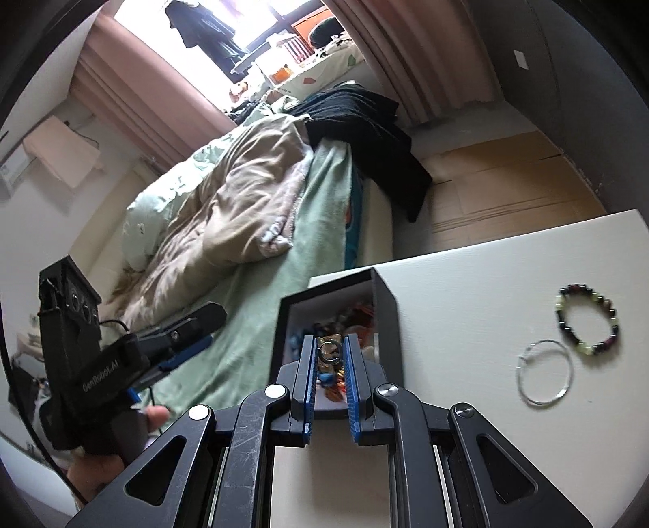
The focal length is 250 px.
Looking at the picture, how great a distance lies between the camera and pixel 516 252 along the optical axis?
189mm

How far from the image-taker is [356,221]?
611 mm

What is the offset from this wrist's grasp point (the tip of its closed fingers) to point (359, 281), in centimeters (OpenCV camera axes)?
(2.6, -3.5, 9.0)

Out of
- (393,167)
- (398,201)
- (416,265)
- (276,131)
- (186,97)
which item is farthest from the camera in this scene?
(186,97)

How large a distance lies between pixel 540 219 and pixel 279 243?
2.612 ft

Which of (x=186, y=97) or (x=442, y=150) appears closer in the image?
(x=442, y=150)

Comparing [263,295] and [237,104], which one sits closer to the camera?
[263,295]

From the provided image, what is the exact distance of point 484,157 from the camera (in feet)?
2.756

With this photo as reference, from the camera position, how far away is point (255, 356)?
1.036 feet

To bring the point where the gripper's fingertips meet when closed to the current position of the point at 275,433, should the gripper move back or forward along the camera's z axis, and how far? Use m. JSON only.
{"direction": "back", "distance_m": 0.065}

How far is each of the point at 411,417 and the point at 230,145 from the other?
2.821 ft

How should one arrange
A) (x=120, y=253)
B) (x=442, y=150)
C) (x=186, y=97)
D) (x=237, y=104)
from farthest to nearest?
(x=237, y=104), (x=120, y=253), (x=186, y=97), (x=442, y=150)

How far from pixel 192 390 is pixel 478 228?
2.922 ft

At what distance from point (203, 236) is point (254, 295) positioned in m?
0.184

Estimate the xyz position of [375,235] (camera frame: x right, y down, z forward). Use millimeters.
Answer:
(122, -115, 638)

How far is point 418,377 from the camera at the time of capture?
0.192 metres

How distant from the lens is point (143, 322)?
0.710 meters

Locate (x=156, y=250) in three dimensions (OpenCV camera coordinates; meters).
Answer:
(-0.857, -0.145, 1.031)

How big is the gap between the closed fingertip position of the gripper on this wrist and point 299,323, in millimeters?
126

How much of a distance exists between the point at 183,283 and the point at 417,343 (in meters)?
0.502

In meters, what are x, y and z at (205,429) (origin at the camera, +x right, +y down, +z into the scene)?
(-0.035, 0.043, 0.056)

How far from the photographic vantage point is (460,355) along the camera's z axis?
18.0 centimetres

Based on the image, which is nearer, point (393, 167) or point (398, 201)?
point (393, 167)

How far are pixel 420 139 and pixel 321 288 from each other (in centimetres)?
132.2

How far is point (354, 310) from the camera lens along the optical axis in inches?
9.11

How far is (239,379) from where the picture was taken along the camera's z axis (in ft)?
1.009

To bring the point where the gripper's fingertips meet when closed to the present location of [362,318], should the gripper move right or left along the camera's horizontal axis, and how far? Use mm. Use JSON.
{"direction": "right", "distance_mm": 30}
